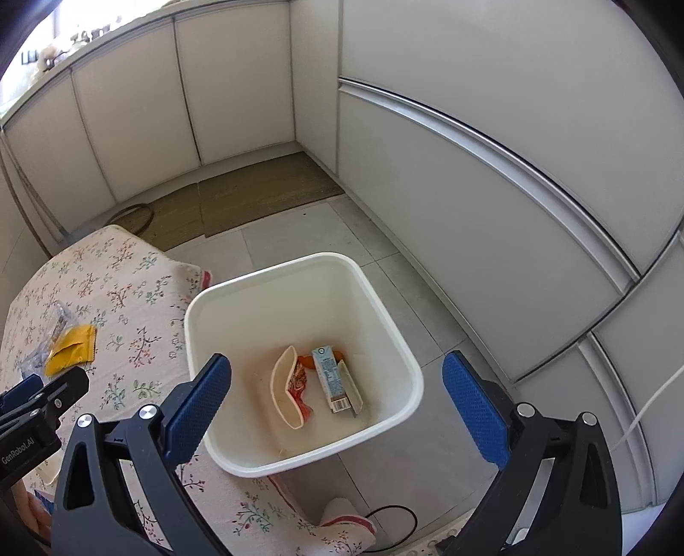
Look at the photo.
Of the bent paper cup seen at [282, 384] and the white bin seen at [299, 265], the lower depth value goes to the white bin.
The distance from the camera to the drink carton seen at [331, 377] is 43.5cm.
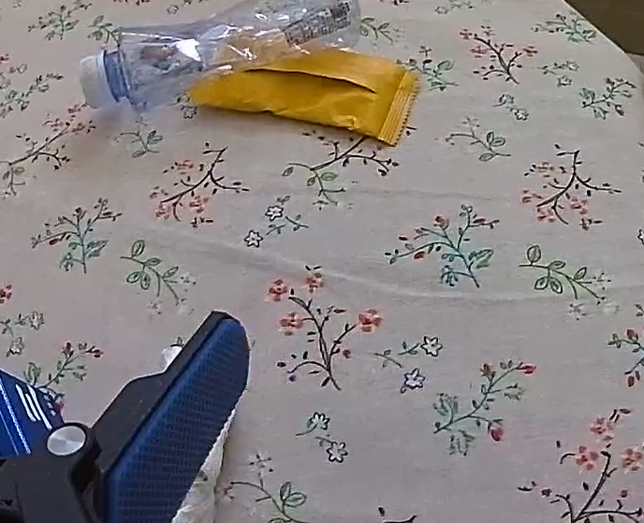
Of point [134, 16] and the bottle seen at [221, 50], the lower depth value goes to the bottle seen at [221, 50].
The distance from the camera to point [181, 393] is 9.2cm.
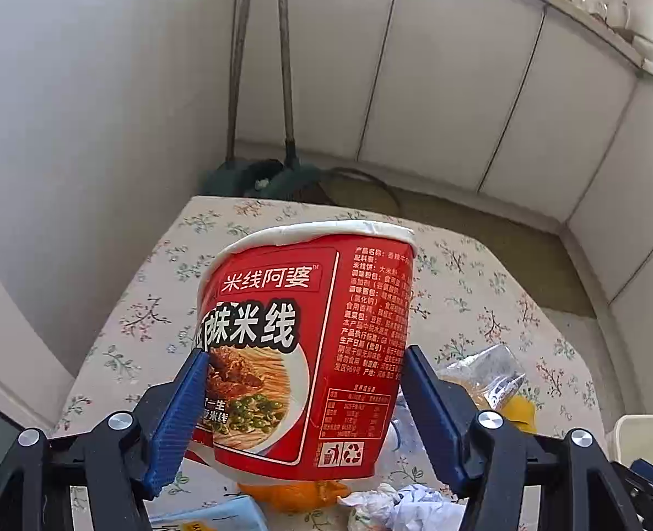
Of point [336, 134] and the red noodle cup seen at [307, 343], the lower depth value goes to the red noodle cup seen at [307, 343].
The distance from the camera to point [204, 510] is 17.6cm.
